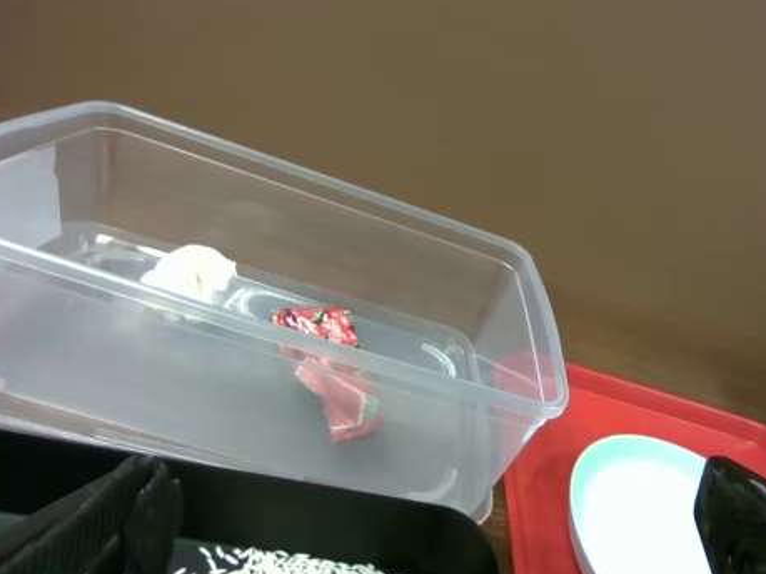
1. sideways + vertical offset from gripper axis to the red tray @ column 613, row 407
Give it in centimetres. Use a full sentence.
In the gripper's own frame, pointing the fingers straight at the red tray @ column 613, row 407 calls for a shift of 14.4 cm to the right and 20.9 cm down.
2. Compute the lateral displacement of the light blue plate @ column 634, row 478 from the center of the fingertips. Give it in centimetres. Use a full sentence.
The TCP must translate sideways to align with the light blue plate @ column 634, row 478, by 13.7 cm to the right.
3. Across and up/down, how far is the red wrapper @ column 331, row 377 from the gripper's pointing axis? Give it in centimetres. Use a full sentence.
Aligning the claw with the red wrapper @ column 331, row 377 in gripper coordinates takes 4.6 cm to the left and 6.5 cm down.
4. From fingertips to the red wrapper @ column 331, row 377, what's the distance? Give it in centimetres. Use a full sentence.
The gap between the jaw tips and the red wrapper @ column 331, row 377 is about 14.9 cm.
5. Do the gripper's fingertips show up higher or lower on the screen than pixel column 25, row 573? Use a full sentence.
In the photo, the gripper's fingertips appear higher than pixel column 25, row 573.
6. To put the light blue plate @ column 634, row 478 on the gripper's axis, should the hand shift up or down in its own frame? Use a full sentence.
In the gripper's own frame, the vertical direction toward the light blue plate @ column 634, row 478 is down.
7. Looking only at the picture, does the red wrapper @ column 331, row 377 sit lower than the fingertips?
No.
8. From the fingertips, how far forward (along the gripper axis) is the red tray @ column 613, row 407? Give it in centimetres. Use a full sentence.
Along where the gripper points, the separation between its tips and the red tray @ column 613, row 407 is 28.9 cm.
